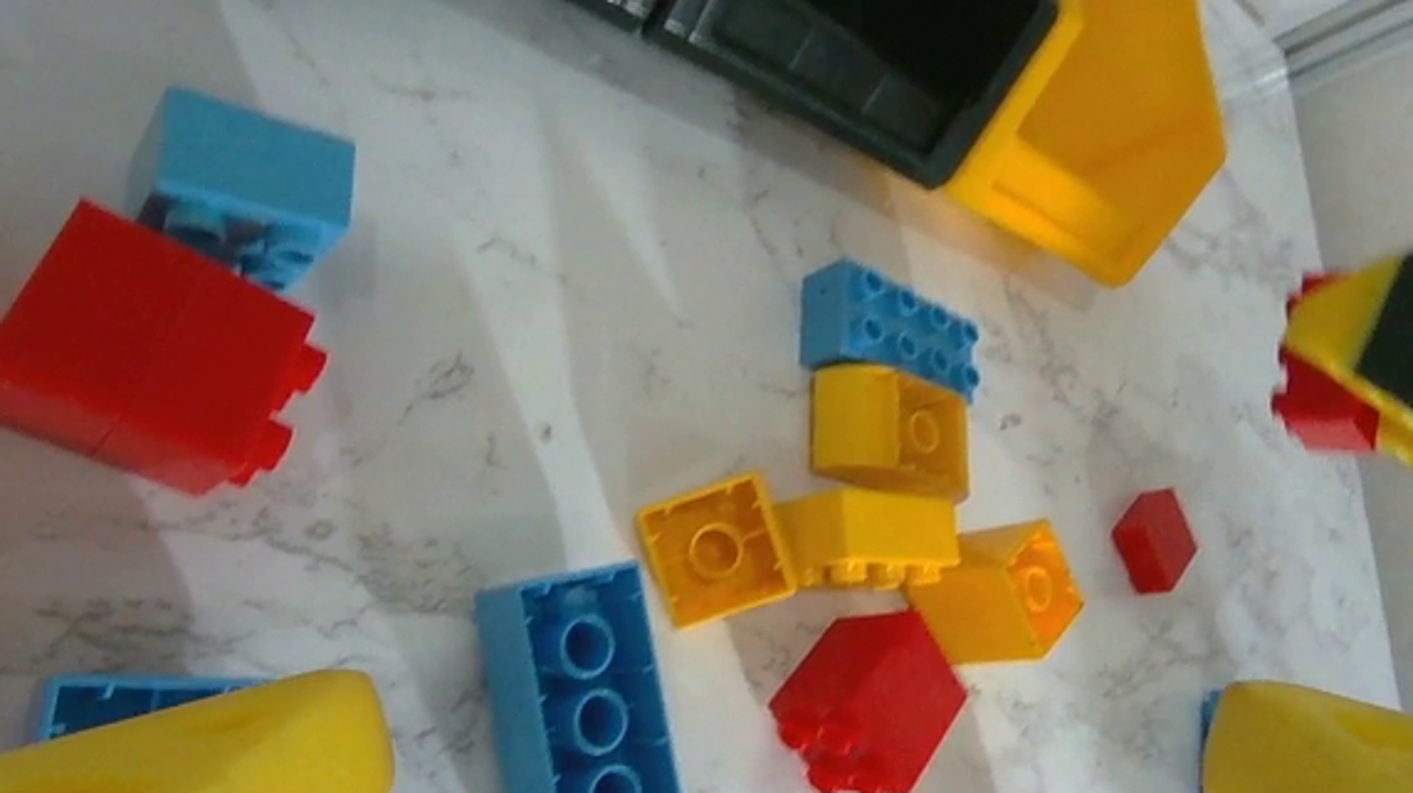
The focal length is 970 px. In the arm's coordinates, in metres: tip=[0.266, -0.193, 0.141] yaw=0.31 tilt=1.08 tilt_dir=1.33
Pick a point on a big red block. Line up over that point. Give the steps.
Big red block: at (149, 344)
Where the gripper would land: (320, 733)
Offset right in the picture ~ -0.047 m
Offset up in the picture ~ 0.058 m
Picture right, in the arm's axes = (cos(yaw), sin(yaw)) = (cos(0.31), sin(0.31)) = (0.952, 0.305)
Picture up, in the arm's axes = (-sin(yaw), cos(yaw)) = (-0.305, 0.952)
Move = offset right * picture right + offset up * picture up = -0.047 * (0.952, 0.305) + 0.058 * (-0.305, 0.952) = (-0.062, 0.041) m
Goal = tip + move = (0.266, -0.193) + (-0.062, 0.041) = (0.204, -0.152) m
Length of the move = sqrt((-0.062)**2 + 0.041**2) = 0.074 m
Lined up to begin with (within 0.02 m)? 0.074 >= 0.02, so no
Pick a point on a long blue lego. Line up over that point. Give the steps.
Long blue lego: at (581, 730)
Where the gripper would land: (320, 733)
Offset right in the picture ~ 0.049 m
Offset up in the picture ~ 0.002 m
Picture right, in the arm's axes = (cos(yaw), sin(yaw)) = (cos(0.31), sin(0.31)) = (0.952, 0.305)
Picture up, in the arm's axes = (-sin(yaw), cos(yaw)) = (-0.305, 0.952)
Move = offset right * picture right + offset up * picture up = 0.049 * (0.952, 0.305) + 0.002 * (-0.305, 0.952) = (0.046, 0.017) m
Goal = tip + move = (0.266, -0.193) + (0.046, 0.017) = (0.312, -0.176) m
Length of the move = sqrt(0.046**2 + 0.017**2) = 0.049 m
Lined up to begin with (within 0.02 m)? 0.049 >= 0.02, so no
